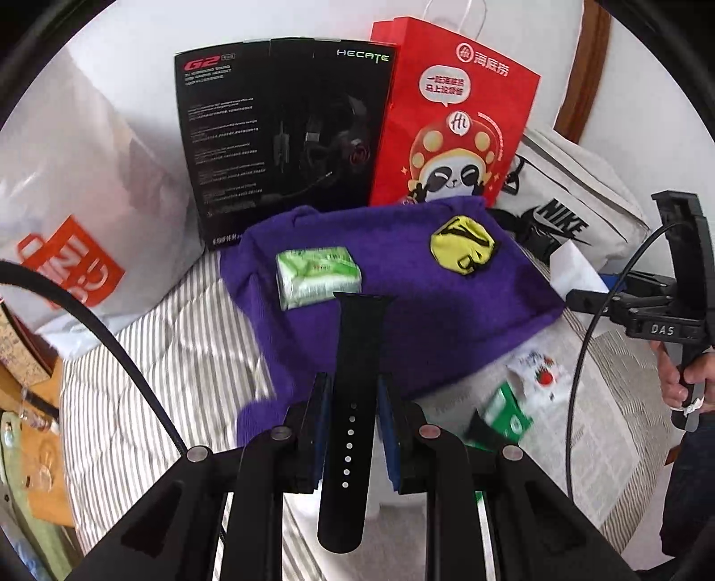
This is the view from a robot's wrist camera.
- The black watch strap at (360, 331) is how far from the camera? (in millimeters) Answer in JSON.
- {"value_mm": 140}
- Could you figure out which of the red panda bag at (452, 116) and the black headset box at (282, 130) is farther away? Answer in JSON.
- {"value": "red panda bag"}
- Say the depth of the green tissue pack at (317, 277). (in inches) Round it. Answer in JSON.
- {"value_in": 10}
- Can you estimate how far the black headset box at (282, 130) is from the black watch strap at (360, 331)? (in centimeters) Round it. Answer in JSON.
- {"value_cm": 21}
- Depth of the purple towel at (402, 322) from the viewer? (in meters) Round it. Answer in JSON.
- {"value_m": 0.26}
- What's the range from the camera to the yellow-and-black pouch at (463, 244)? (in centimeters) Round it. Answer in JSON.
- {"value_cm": 29}
